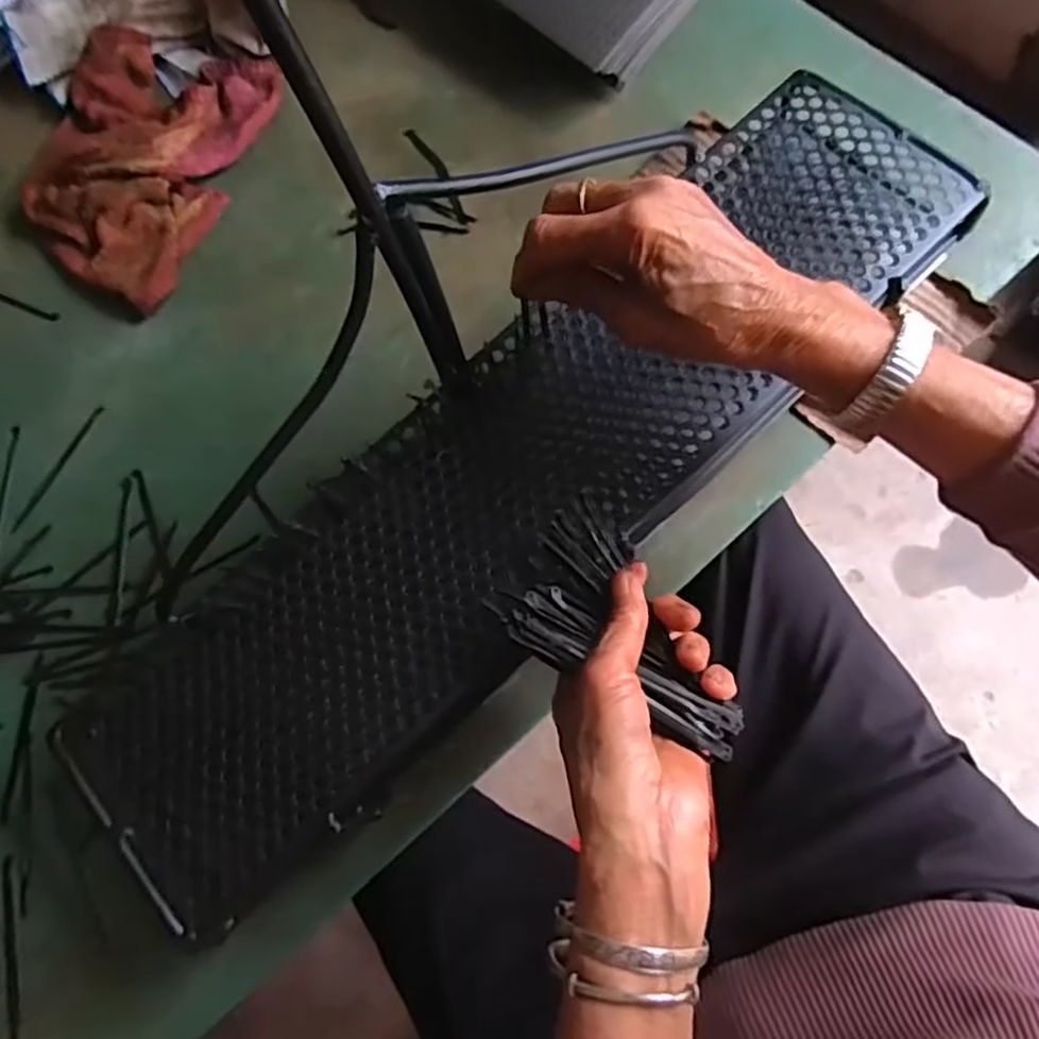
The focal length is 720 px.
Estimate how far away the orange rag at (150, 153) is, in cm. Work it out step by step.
Endpoints: (270, 59), (136, 314)
Actual span ≈ 23.2 cm
Apparent span = √((270 − 136)² + (314 − 59)²) = 288 px
Depth = focal length × actual span / apparent span = 720 × 23.2 / 288 = 58.0 cm
